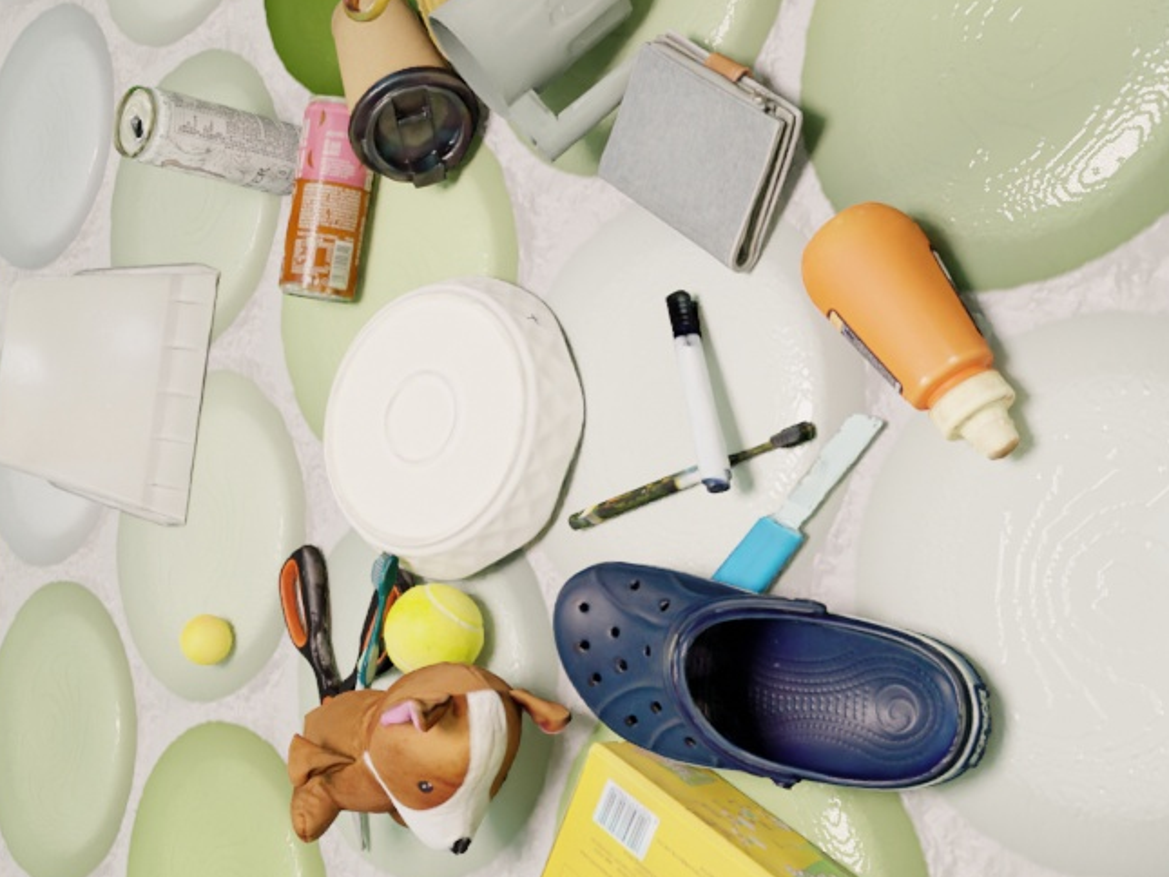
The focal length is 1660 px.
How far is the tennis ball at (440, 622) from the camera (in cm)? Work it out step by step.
Opposite edges: (382, 629), (486, 629)
Actual span ≈ 6.8 cm
Span in the image = 486 − 382 = 104 px
Depth = focal length × actual span ÷ span in the image = 1660 × 6.8 ÷ 104 = 108.5 cm
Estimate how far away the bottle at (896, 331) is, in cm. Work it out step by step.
Opposite edges: (823, 223), (1020, 438)
Actual span ≈ 15.0 cm
Span in the image = √((1020 − 823)² + (438 − 223)²) = 292 px
Depth = focal length × actual span ÷ span in the image = 1660 × 15.0 ÷ 292 = 85.3 cm
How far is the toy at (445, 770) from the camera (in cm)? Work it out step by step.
Opposite edges: (301, 729), (565, 729)
Actual span ≈ 16.5 cm
Span in the image = 565 − 301 = 264 px
Depth = focal length × actual span ÷ span in the image = 1660 × 16.5 ÷ 264 = 103.8 cm
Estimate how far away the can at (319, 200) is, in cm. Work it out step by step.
Opposite edges: (342, 103), (315, 299)
Actual span ≈ 14.7 cm
Span in the image = √((342 − 315)² + (299 − 103)²) = 198 px
Depth = focal length × actual span ÷ span in the image = 1660 × 14.7 ÷ 198 = 123.2 cm
